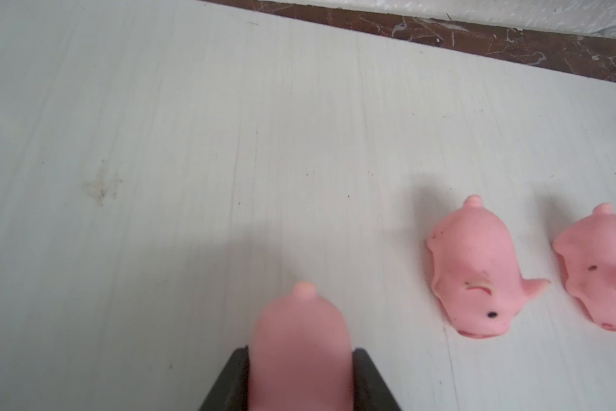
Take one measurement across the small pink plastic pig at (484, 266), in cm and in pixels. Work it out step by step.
Real span ≈ 3.4 cm
Opposite edges: (440, 301), (513, 244)
Apparent span = √((513 - 440)² + (301 - 244)²) = 93 px
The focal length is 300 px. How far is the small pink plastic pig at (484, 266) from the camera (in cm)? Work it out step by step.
Distance = focal length · real span / apparent span = 300 · 3.4 / 93 = 11.0 cm
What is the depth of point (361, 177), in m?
0.140
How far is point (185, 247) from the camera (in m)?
0.111
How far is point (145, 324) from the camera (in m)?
0.099
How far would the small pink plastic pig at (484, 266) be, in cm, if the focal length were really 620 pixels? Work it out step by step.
Distance = focal length · real span / apparent span = 620 · 3.4 / 93 = 22.7 cm
